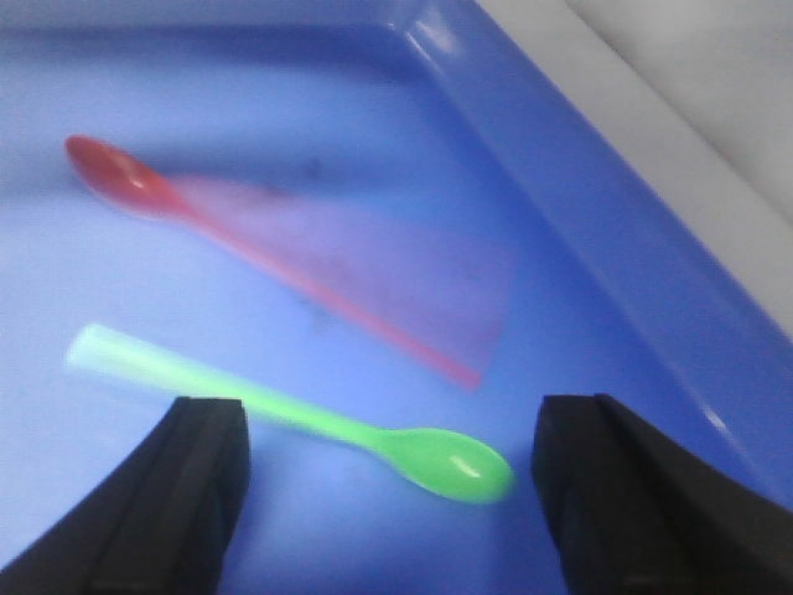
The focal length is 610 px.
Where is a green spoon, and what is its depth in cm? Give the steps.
Location: (450, 464)
Edge pixels: (76, 339), (512, 485)
Size in the image = √((512 - 76)² + (485 - 339)²) = 460 px
Real size ≈ 12.5 cm
Distance from the camera = focal length × real size / size in the image = 610 × 12.5 / 460 = 16.6 cm
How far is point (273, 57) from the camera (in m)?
0.26
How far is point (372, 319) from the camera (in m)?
0.20
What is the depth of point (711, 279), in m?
0.18
